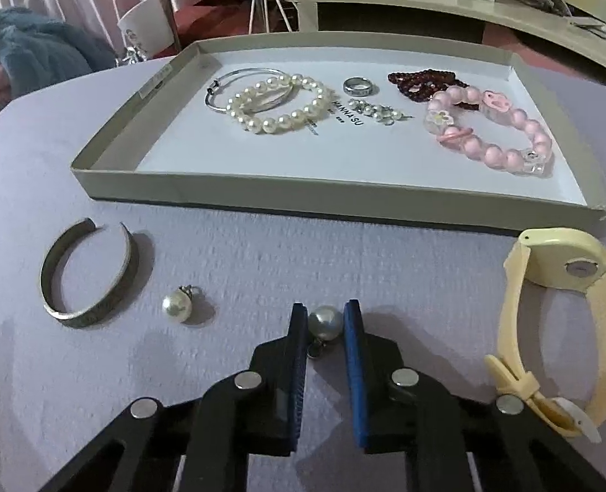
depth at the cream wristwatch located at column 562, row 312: 12 centimetres
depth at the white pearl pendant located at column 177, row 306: 13 centimetres
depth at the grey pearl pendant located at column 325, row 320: 12 centimetres
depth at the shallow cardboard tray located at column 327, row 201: 15 centimetres
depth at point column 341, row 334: 13 centimetres
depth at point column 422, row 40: 24 centimetres
